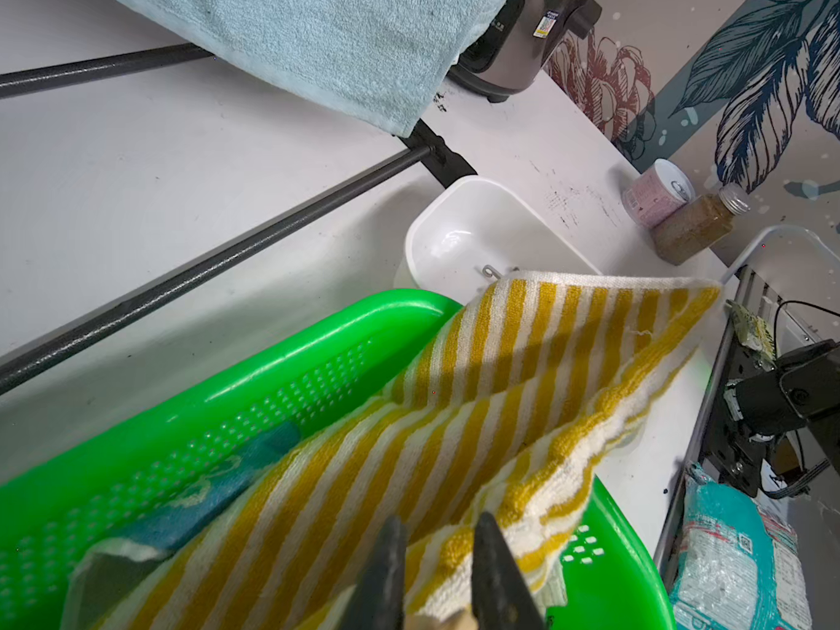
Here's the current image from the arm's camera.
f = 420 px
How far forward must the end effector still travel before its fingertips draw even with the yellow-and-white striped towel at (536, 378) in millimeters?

117 mm.

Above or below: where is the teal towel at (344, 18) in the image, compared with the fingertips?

Above.

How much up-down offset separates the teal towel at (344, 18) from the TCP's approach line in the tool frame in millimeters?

Up by 121 mm.

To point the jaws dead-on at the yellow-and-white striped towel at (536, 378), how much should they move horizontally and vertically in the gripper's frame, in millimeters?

Right by 53 mm and down by 49 mm.

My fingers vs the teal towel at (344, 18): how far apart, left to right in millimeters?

Left by 69 mm.

